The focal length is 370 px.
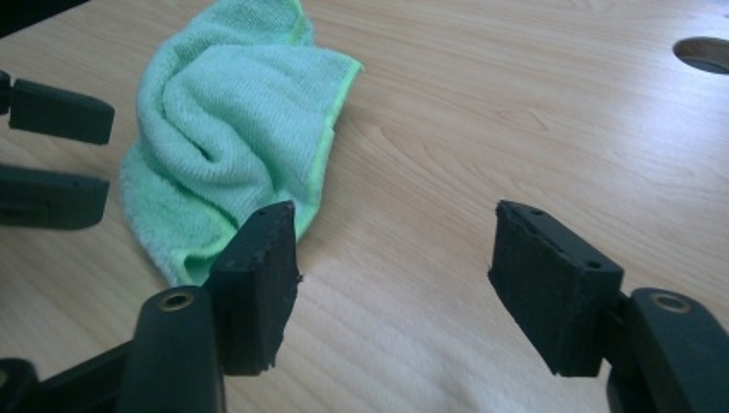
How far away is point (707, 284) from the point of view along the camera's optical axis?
155 mm

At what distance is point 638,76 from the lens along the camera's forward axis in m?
0.25

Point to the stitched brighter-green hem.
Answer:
(332,129)

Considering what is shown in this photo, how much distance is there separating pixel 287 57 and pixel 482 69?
0.14m

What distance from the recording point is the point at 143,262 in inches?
7.22

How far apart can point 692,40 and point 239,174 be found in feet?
1.08

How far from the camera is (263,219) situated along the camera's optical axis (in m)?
0.09

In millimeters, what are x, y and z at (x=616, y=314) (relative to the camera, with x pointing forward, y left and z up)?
(70, -48, -20)

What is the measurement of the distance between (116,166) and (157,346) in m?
0.22

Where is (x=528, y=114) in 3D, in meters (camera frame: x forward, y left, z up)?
(0.231, -0.103, 0.058)

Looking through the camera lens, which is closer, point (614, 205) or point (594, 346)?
point (594, 346)

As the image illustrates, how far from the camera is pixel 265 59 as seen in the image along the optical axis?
0.20m

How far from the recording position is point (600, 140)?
21.2cm

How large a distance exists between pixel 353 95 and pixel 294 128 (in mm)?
95

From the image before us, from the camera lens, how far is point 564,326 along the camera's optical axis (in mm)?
73

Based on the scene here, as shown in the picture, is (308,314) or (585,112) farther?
(585,112)

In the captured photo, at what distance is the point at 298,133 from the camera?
0.567ft

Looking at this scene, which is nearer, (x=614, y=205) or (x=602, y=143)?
(x=614, y=205)
